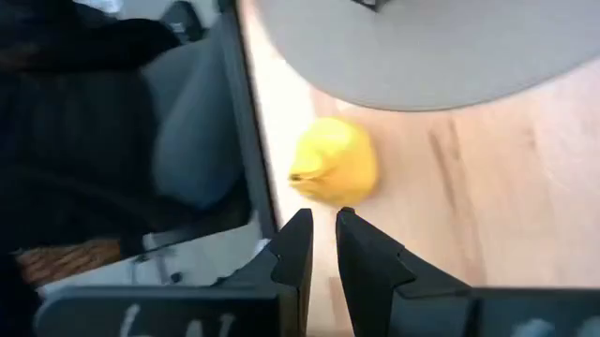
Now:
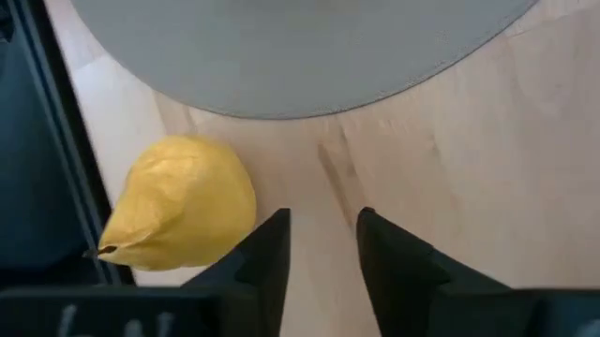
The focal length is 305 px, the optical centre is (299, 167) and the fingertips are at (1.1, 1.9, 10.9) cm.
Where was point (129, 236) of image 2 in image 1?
[309, 173]
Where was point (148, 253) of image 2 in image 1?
[317, 185]
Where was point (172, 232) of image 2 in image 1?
[330, 176]
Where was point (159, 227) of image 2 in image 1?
[324, 172]
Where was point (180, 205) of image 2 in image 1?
[335, 161]
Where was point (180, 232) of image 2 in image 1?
[334, 178]
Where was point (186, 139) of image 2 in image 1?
[336, 120]
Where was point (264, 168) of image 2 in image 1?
[386, 147]
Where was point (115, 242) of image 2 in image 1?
[302, 175]
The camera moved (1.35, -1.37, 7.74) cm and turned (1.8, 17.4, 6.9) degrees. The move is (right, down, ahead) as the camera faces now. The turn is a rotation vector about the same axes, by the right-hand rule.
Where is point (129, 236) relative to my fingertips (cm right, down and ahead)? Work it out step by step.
Match in image 1: (309, 173)
Lens distortion: small
Without the rotation = (309, 173) rotated by (-1.8, -17.4, -6.9) degrees = (216, 188)
Disparity in x = 216 - 129 = 87 px
Pixels from centre = 216 - 299 = -83 px
Depth = (focal length * move right - pixels from centre * move ahead) / disparity = (305 * 1.35 - (-83) * 7.74) / 87 = (411.75 - (-642.42)) / 87 = 1054.17 / 87 = 12.1 cm
Right of the camera = (x - centre x) * depth / focal length = (129 - 299) * 12.1 / 305 = -6.7 cm
Down from the camera = (y - centre y) * depth / focal length = (236 - 167) * 12.1 / 305 = 2.7 cm
Offset = (right, down, depth) - fingertips = (-6.7, 2.7, 12.1) - (1.1, 1.9, 10.9) = (-7.8, 0.8, 1.2) cm
If I closed now, would that point be between the fingertips? no
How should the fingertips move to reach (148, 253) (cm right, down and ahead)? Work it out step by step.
Match in image 1: (317, 185)
Lens distortion: small
Without the rotation = (317, 185) rotated by (-1.8, -17.4, -6.9) degrees = (226, 199)
Disparity in x = 226 - 148 = 78 px
Pixels from centre = 226 - 299 = -73 px
Depth = (focal length * move right - pixels from centre * move ahead) / disparity = (305 * 1.35 - (-73) * 7.74) / 78 = (411.75 - (-565.02)) / 78 = 976.77 / 78 = 12.5 cm
Right of the camera = (x - centre x) * depth / focal length = (148 - 299) * 12.5 / 305 = -6.2 cm
Down from the camera = (y - centre y) * depth / focal length = (253 - 167) * 12.5 / 305 = 3.5 cm
Offset = (right, down, depth) - fingertips = (-6.2, 3.5, 12.5) - (1.1, 1.9, 10.9) = (-7.3, 1.6, 1.6) cm
If I closed now, would that point be between the fingertips? no
